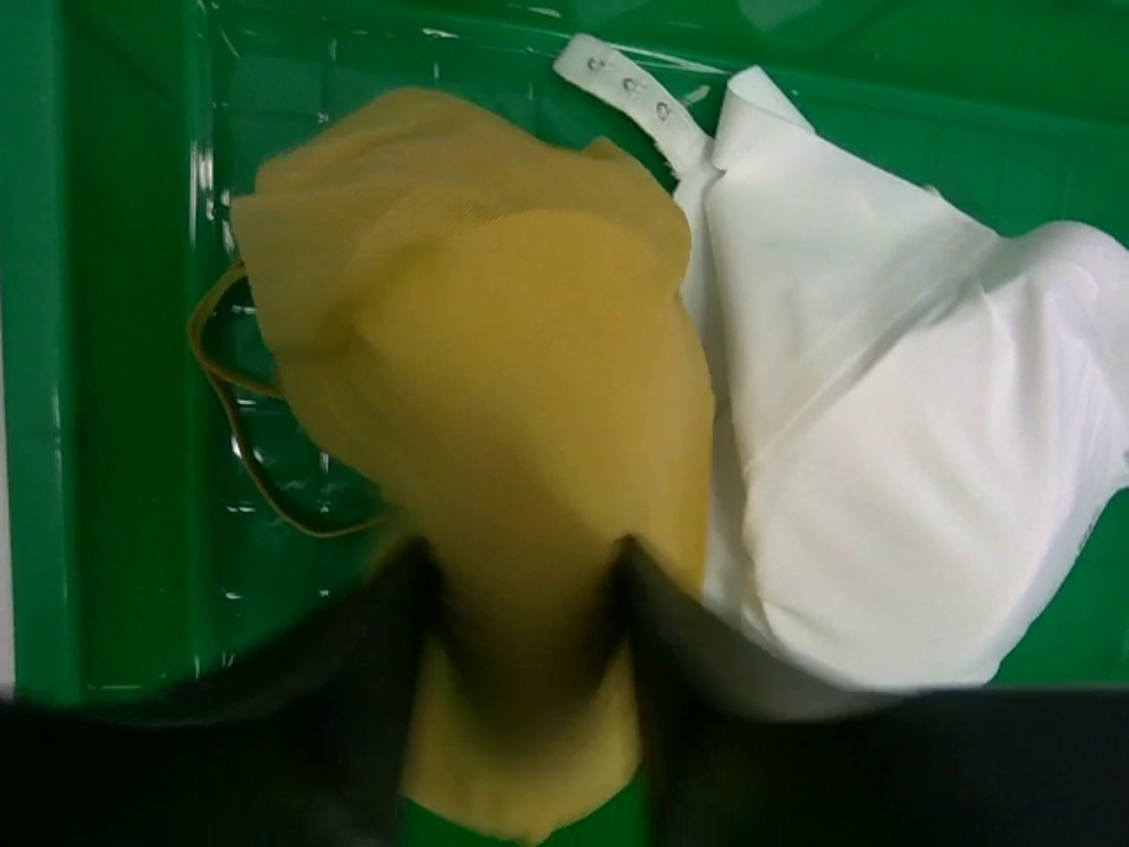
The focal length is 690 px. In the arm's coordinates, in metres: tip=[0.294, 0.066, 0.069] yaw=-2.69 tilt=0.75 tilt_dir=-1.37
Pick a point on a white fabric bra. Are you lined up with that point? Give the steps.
White fabric bra: pixel (919, 369)
Going straight down, the gripper lands at: (537, 542)
Gap right in the picture ≈ 0.105 m
Gap up in the picture ≈ 0.037 m
Picture right, in the arm's axes = (cos(yaw), sin(yaw)) = (cos(-2.69), sin(-2.69)) = (-0.900, -0.436)
Picture up, in the arm's axes = (-sin(yaw), cos(yaw)) = (0.436, -0.900)
Move = gap right · picture right + gap up · picture up = 0.105 · (-0.900, -0.436) + 0.037 · (0.436, -0.900) = (-0.078, -0.079) m
Target = tip + move = (0.294, 0.066) + (-0.078, -0.079) = (0.216, -0.013) m
Distance to move = √((-0.078)² + (-0.079)²) = 0.111 m
Lined up (within 0.02 m)? 0.111 ≥ 0.02, so no
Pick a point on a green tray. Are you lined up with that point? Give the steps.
Green tray: pixel (143, 110)
Going straight down, the gripper lands at: (537, 542)
Gap right in the picture ≈ -0.081 m
Gap up in the picture ≈ 0.092 m
Picture right, in the arm's axes = (cos(yaw), sin(yaw)) = (cos(-2.69), sin(-2.69)) = (-0.900, -0.436)
Picture up, in the arm's axes = (-sin(yaw), cos(yaw)) = (0.436, -0.900)
Move = gap right · picture right + gap up · picture up = -0.081 · (-0.900, -0.436) + 0.092 · (0.436, -0.900) = (0.113, -0.047) m
Target = tip + move = (0.294, 0.066) + (0.113, -0.047) = (0.407, 0.019) m
Distance to move = √(0.113² + (-0.047)²) = 0.122 m
Lined up (within 0.02 m)? 0.122 ≥ 0.02, so no
